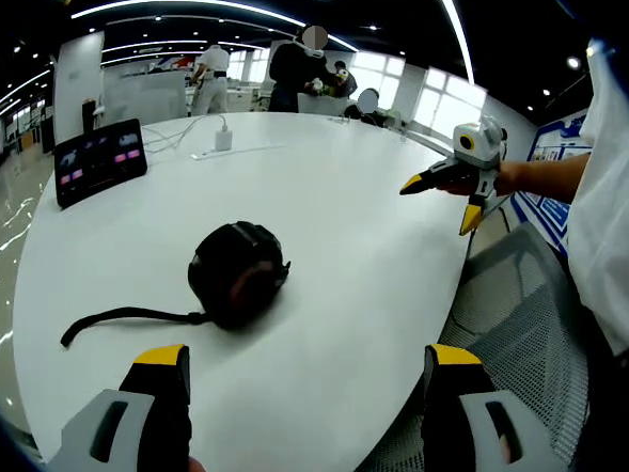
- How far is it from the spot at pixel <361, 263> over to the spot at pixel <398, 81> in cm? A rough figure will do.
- approximately 571cm
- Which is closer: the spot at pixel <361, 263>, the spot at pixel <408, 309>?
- the spot at pixel <408, 309>
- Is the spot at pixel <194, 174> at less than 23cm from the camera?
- no
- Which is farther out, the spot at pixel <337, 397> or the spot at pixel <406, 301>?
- the spot at pixel <406, 301>
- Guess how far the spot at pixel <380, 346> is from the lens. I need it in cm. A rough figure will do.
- approximately 21cm
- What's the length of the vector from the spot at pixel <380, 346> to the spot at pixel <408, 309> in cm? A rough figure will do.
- approximately 7cm
